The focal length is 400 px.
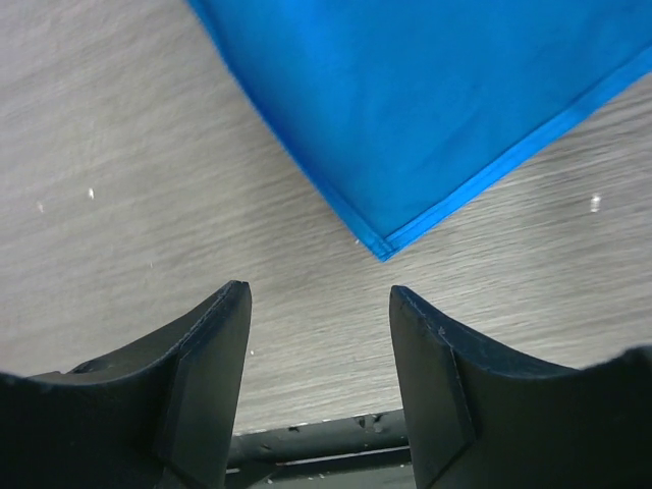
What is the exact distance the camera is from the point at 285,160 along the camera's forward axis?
194 millimetres

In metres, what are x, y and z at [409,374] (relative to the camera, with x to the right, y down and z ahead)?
(0.024, 0.038, 0.118)

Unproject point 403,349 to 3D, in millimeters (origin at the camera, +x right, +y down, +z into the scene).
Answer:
(24, 32, 124)

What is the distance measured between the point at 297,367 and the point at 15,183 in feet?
0.62

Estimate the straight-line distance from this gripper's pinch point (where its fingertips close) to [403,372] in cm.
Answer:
4.2

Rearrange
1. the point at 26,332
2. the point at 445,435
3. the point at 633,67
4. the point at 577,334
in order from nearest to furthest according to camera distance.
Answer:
1. the point at 445,435
2. the point at 633,67
3. the point at 577,334
4. the point at 26,332

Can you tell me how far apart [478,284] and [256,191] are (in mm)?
122

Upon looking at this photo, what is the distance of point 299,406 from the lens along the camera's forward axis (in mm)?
245

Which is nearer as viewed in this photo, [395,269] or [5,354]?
[395,269]

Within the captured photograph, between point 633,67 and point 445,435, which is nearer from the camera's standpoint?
point 445,435

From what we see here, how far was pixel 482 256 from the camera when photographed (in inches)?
7.76

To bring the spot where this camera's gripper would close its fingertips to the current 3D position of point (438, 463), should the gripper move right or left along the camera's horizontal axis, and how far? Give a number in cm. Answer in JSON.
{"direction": "right", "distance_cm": 2.9}

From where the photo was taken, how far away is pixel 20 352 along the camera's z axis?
26.1 centimetres

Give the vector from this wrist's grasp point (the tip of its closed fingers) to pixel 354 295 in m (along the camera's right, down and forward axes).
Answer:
(0.018, 0.008, 0.065)

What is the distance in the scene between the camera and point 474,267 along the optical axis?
19.9 cm

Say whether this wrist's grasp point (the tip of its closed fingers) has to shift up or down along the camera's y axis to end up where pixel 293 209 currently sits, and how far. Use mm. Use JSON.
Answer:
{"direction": "up", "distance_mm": 37}

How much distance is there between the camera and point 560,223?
0.19m

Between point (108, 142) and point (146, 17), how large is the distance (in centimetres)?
6.3

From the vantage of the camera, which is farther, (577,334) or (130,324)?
(130,324)

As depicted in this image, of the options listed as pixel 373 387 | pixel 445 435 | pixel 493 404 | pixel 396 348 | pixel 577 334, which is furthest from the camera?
pixel 373 387

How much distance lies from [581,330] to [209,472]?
19.1cm

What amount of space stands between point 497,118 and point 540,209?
0.05 metres

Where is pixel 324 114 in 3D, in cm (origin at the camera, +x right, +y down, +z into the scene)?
(-0.1, -6.1, 18.4)

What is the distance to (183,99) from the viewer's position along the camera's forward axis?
0.19m

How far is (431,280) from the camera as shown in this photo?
0.20 metres

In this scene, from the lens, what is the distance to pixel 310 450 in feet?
0.87

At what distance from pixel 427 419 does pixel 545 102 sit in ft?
0.47
